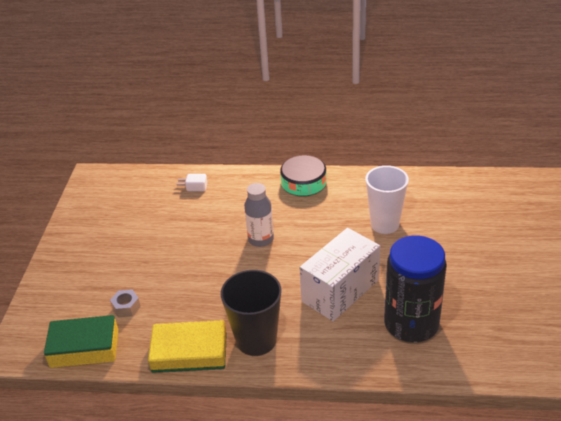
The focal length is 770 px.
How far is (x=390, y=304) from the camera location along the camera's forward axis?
109.3 centimetres

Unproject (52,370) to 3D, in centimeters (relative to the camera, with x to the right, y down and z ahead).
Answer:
(-33.3, 23.3, 111.9)

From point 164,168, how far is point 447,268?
1.893 feet

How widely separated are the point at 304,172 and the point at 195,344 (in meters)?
0.419

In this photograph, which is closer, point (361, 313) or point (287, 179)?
point (361, 313)

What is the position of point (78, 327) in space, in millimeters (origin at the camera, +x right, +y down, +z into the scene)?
(-299, 173, 1133)

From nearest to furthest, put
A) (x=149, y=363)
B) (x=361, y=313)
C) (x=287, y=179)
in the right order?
(x=149, y=363), (x=361, y=313), (x=287, y=179)

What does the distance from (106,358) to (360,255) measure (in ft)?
1.325

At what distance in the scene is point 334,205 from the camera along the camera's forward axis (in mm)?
1366

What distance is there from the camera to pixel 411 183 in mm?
1403

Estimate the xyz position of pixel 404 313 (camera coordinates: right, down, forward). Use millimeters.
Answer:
(175, 146, 1080)

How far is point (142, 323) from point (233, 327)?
6.87 inches

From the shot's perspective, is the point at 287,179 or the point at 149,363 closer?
the point at 149,363

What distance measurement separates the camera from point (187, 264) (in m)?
1.271

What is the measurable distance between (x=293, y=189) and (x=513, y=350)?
0.483 m

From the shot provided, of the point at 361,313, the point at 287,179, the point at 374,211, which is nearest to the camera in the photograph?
the point at 361,313

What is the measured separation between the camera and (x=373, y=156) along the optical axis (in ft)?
9.163

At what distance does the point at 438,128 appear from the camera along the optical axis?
2905mm

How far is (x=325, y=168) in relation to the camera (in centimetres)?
139.5

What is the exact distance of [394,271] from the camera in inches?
41.42

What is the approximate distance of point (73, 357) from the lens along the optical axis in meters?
1.109

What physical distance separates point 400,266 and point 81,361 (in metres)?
0.481

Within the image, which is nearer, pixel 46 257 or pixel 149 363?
pixel 149 363
